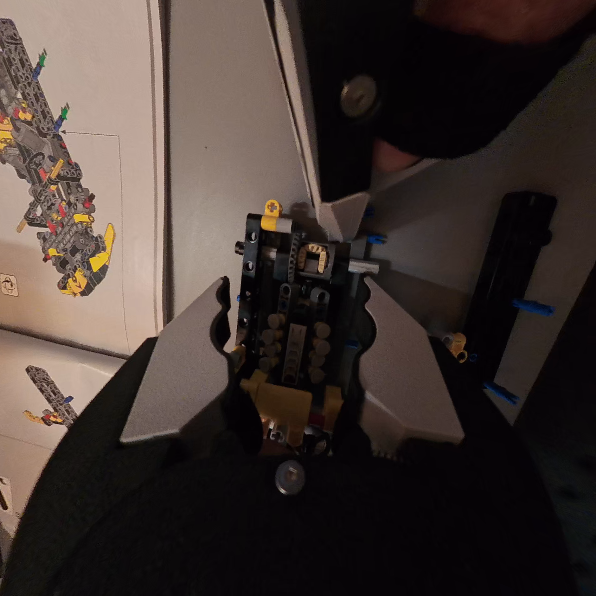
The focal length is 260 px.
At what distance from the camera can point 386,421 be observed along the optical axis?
0.215 ft

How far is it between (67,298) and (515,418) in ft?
1.038

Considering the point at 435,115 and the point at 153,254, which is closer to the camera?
the point at 435,115

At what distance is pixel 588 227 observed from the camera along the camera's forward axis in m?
0.129

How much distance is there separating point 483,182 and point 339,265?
8.4cm

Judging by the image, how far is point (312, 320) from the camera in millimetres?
131

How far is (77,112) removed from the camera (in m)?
0.158

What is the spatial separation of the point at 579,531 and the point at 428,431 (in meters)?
0.177

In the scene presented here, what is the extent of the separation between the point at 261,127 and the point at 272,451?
16.2 centimetres

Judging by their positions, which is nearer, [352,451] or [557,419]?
[352,451]

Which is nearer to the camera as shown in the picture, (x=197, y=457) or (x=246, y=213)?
(x=197, y=457)

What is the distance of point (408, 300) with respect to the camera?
0.500 feet

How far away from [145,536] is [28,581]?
0.019 meters

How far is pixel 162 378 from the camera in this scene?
7.4 cm

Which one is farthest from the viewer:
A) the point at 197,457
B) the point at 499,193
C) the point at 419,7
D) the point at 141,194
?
the point at 141,194

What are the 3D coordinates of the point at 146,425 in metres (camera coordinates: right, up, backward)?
(-0.037, -0.031, -0.062)

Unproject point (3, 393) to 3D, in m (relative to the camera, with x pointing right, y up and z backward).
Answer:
(-0.232, -0.075, -0.199)

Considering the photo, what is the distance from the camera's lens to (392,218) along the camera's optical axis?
143mm

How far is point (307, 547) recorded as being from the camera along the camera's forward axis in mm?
41

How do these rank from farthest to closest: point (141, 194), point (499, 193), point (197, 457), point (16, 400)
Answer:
point (16, 400) → point (141, 194) → point (499, 193) → point (197, 457)

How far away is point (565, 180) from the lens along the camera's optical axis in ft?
0.413

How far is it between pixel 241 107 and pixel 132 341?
6.79 inches

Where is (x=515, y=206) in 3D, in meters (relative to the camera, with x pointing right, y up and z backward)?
(0.101, 0.043, -0.120)
